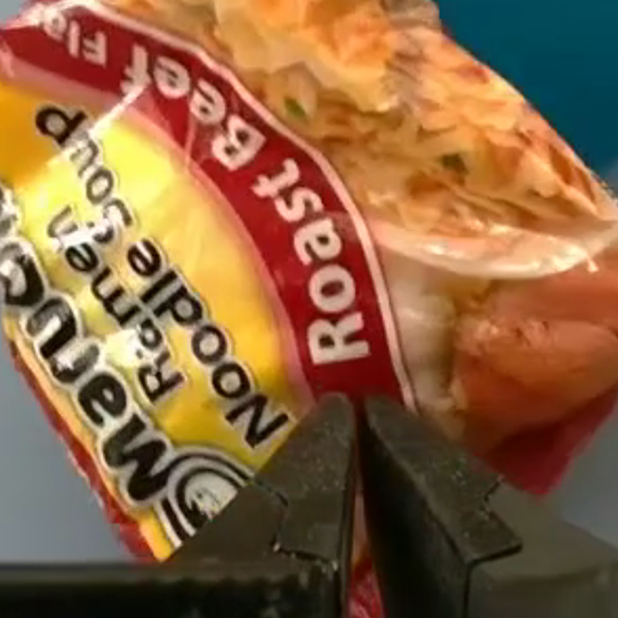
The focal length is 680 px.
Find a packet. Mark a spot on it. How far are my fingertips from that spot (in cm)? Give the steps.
Where the fingertips would meet: at (356, 421), depth ≈ 11.0 cm
Packet: at (272, 215), depth ≈ 10.8 cm
Forward = object depth - fingertip depth = 10.8 - 11.0 = -0.2 cm
Right of the fingertips ≈ -1.4 cm
Down from the fingertips ≈ -3.3 cm
Total distance = sqrt(forward^2 + right^2 + down^2) = sqrt((-0.2)^2 + (-1.4)^2 + (-3.3)^2) = 3.6 cm
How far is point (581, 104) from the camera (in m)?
0.14
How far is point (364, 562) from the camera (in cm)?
10.2
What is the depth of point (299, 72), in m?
0.11
